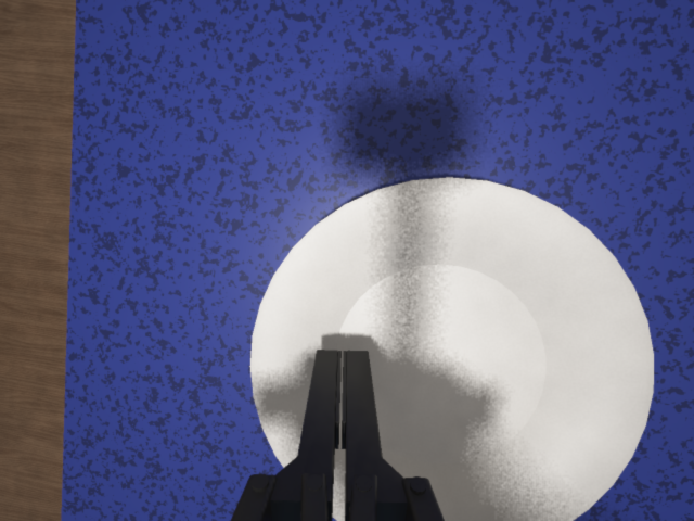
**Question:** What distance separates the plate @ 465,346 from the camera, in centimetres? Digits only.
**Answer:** 17.4

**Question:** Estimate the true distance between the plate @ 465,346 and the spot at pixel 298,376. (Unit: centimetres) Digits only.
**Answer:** 7.7

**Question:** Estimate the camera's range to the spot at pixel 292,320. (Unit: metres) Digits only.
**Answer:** 0.173

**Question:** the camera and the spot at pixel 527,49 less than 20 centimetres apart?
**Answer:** Yes

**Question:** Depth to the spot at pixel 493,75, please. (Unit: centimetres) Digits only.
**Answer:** 16.3

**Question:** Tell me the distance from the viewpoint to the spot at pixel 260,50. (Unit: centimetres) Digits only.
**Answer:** 17.3

